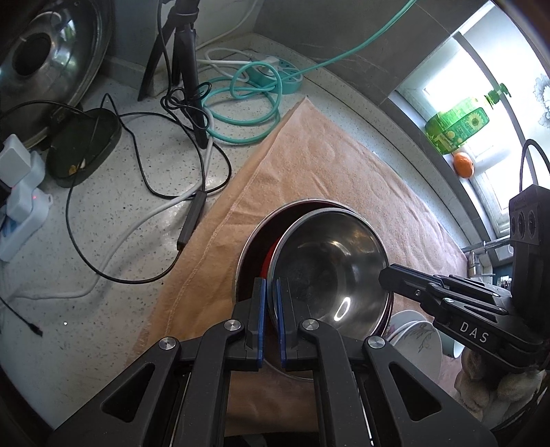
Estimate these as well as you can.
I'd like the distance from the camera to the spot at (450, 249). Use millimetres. From the viewpoint of this photo, the spot at (450, 249) is 354 mm away.
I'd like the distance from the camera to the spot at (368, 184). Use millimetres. From the viewpoint of this photo, the spot at (368, 184) is 296 mm away.
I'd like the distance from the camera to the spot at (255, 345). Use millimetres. From the viewpoint of this photo, the spot at (255, 345) is 71 mm away.
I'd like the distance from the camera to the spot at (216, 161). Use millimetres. From the viewpoint of this photo, the spot at (216, 161) is 259 mm away.
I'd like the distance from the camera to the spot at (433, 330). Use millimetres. From the viewpoint of this photo, the spot at (433, 330) is 204 mm away.
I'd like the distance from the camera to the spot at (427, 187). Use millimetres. From the viewpoint of this photo, the spot at (427, 187) is 449 mm away.
